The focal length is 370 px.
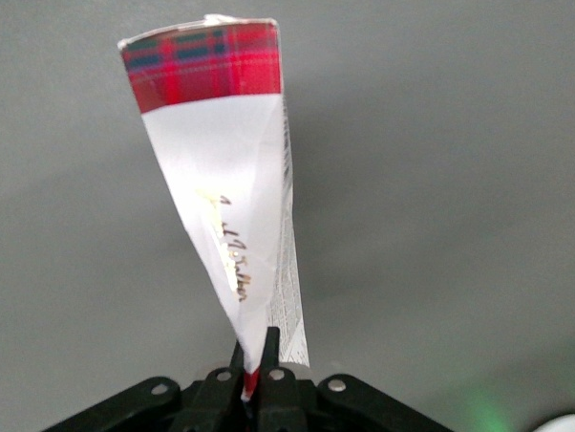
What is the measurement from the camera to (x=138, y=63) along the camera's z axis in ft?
0.353

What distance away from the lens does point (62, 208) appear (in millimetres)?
335

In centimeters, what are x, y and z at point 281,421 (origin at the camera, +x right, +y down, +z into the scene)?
(-0.1, 4.9, 8.7)

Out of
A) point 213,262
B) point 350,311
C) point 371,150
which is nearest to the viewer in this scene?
point 213,262

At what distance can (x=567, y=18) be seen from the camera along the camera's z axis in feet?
1.139

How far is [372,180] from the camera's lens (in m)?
0.375

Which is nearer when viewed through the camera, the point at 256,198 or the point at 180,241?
the point at 256,198

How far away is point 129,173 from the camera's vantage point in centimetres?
33.4

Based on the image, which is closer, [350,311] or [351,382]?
[351,382]

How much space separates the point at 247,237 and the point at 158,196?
0.253m

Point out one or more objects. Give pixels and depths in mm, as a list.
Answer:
- box (229, 182): 115 mm

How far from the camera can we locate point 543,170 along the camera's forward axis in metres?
0.403

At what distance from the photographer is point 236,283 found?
119 millimetres

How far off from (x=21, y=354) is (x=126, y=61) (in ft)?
1.345

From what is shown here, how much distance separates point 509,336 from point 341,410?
49.2 cm

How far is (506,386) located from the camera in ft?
1.721

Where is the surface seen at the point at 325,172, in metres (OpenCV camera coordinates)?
(0.037, -0.042, 0.364)

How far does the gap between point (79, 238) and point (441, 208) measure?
0.369m
